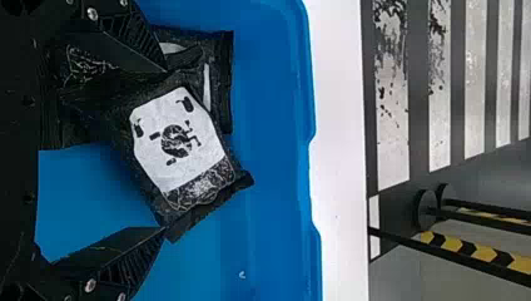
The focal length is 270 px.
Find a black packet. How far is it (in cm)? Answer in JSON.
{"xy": [140, 110], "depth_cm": 18.2}
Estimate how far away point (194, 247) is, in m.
0.253
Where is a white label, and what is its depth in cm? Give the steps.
Location: (179, 149)
Edges: (154, 99), (193, 178)
Size in pixels = √((193 − 154)² + (178 − 99)²) = 88 px
True size ≈ 6.2 cm
Depth = focal length × true size ÷ size in pixels = 270 × 6.2 ÷ 88 = 19.0 cm
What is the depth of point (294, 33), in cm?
22.2
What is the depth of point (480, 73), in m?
2.724
